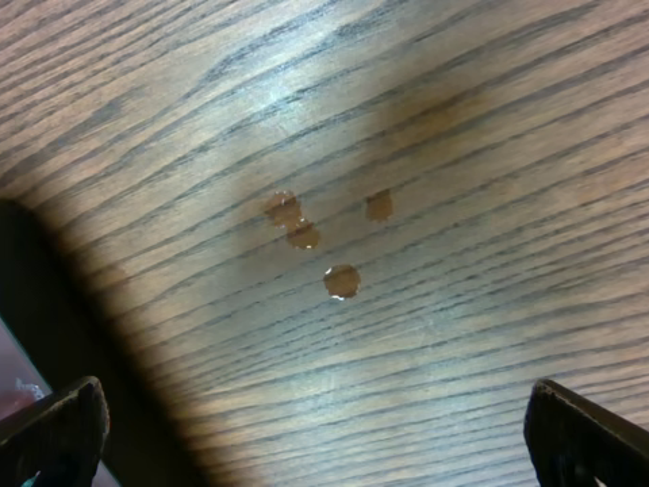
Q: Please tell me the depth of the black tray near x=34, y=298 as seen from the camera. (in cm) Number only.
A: 14.4
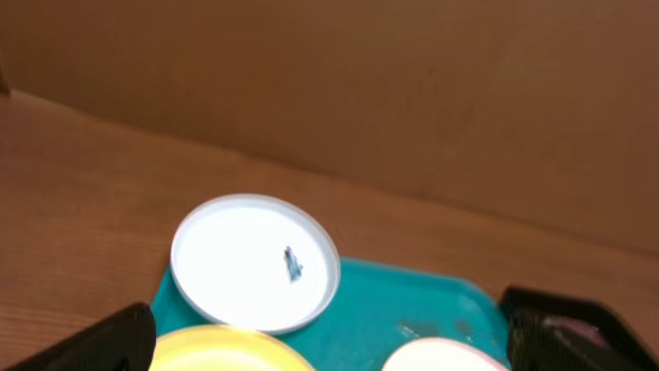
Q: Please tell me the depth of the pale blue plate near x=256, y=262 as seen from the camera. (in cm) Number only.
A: 42.4
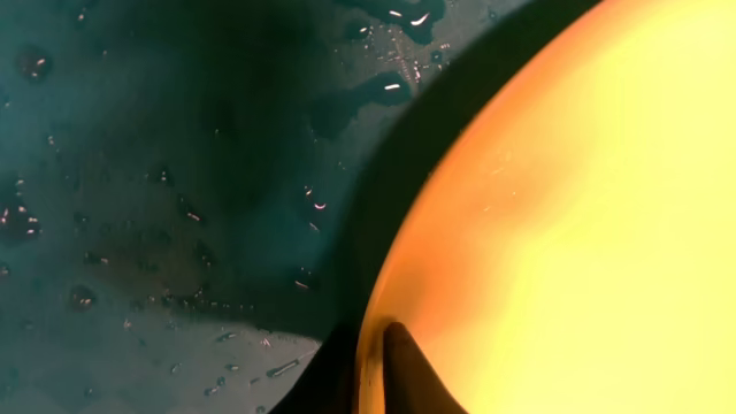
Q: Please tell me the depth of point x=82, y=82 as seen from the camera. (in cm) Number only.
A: 7.1
